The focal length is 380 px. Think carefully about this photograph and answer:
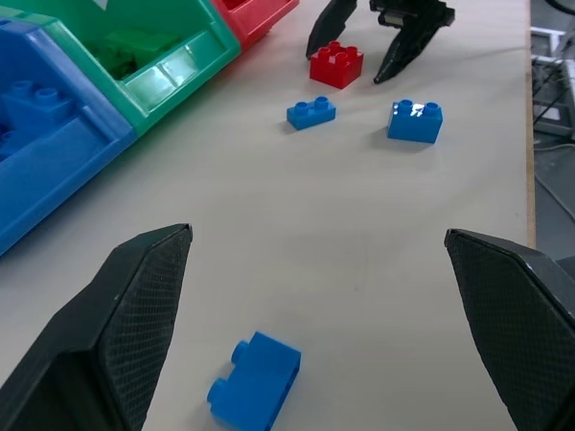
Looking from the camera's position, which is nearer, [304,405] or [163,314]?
[163,314]

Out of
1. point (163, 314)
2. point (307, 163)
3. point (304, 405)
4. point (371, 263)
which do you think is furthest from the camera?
point (307, 163)

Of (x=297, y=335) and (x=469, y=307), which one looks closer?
(x=469, y=307)

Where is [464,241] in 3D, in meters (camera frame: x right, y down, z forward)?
(0.044, 0.007, 0.093)

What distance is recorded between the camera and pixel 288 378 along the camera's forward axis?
13.0 cm

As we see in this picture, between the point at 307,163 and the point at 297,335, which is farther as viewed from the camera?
the point at 307,163

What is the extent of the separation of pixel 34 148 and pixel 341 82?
0.208 meters

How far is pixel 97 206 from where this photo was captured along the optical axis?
209 mm

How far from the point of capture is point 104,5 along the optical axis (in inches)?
11.54

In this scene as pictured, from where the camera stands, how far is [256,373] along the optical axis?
132 mm

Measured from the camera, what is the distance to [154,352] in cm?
7.5

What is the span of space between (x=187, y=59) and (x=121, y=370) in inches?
9.00

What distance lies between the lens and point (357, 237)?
0.188 meters

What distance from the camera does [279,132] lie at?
0.255m

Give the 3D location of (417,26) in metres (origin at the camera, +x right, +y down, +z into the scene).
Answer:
(0.103, -0.151, 0.297)

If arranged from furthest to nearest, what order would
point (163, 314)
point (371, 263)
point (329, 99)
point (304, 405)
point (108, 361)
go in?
point (329, 99), point (371, 263), point (304, 405), point (163, 314), point (108, 361)

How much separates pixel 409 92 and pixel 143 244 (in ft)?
0.853

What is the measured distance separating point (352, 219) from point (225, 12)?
0.189 metres

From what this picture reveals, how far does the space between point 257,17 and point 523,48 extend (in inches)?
9.40

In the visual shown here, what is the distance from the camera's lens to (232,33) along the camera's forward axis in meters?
0.278

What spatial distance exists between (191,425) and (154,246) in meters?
0.084

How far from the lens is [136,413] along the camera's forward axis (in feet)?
0.222

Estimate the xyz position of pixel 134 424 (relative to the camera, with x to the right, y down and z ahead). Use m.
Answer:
(-0.027, 0.037, 0.067)
